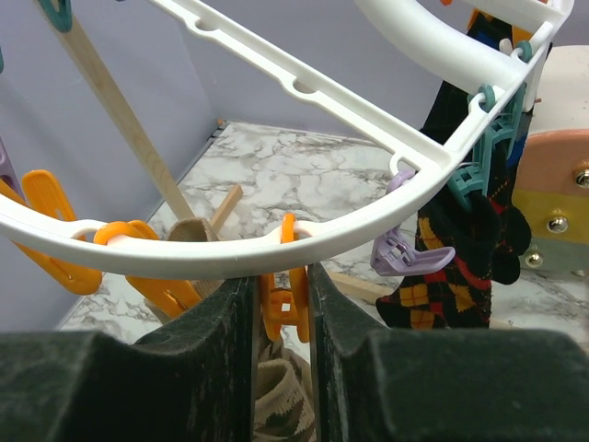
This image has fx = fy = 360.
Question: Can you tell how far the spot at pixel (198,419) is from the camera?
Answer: 6.4 centimeters.

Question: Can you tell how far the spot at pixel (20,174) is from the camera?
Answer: 53.6 centimeters.

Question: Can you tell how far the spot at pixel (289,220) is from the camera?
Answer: 12.5 centimeters.

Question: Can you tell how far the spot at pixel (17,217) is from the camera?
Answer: 11.2 centimeters.

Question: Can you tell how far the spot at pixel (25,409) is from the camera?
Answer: 2.9 centimeters.

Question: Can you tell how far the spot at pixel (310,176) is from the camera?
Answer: 71.7 centimeters.

